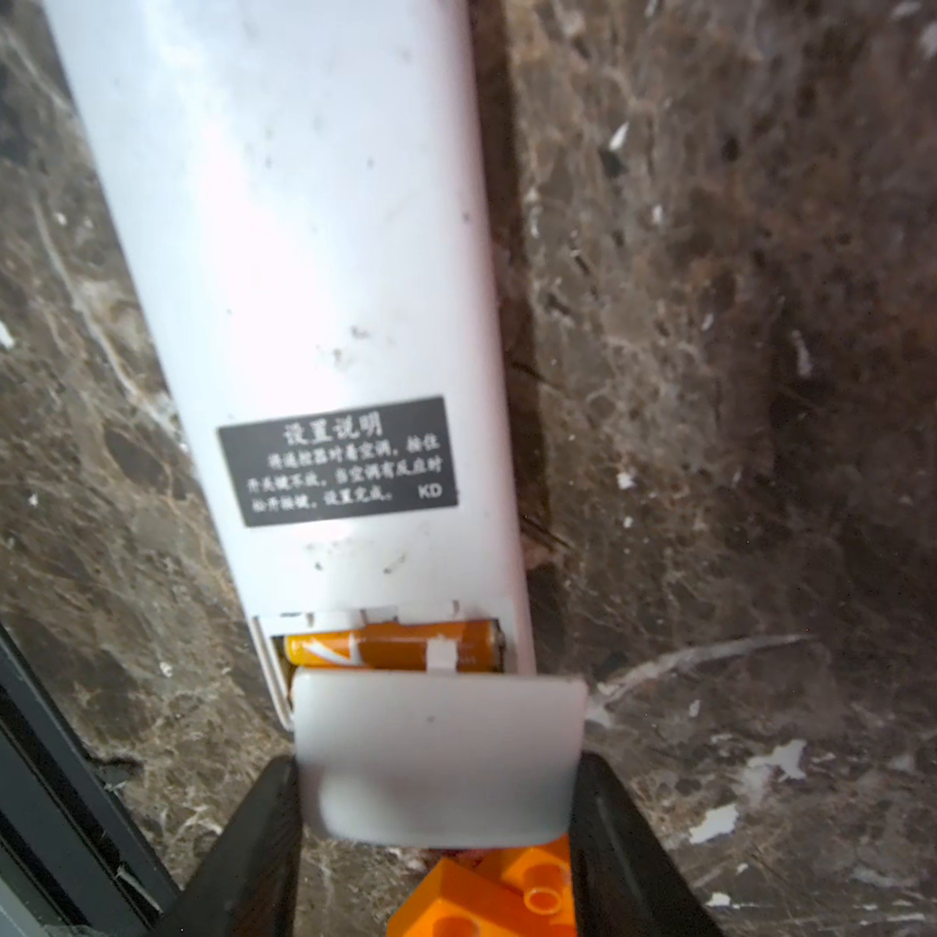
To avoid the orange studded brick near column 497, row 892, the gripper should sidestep left.
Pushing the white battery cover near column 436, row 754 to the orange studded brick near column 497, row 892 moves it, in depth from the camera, farther
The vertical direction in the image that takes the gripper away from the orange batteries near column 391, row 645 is down.
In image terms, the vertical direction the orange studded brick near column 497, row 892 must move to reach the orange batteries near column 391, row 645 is up.
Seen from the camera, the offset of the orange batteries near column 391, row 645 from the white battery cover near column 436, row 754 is 0.008 metres left, 0.014 metres up and 0.009 metres forward.
